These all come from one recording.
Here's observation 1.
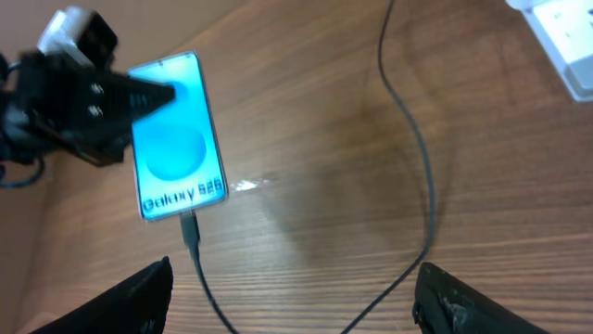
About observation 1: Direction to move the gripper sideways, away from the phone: right.
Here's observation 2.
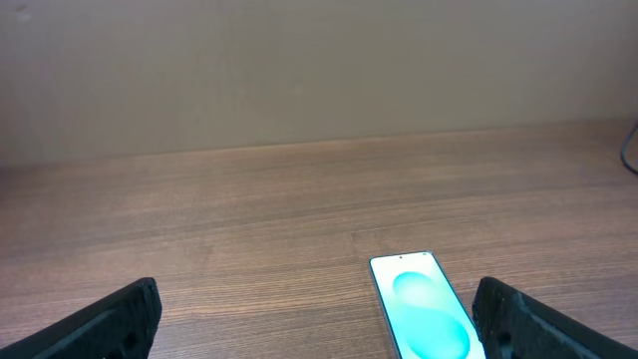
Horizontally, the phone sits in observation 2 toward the right.
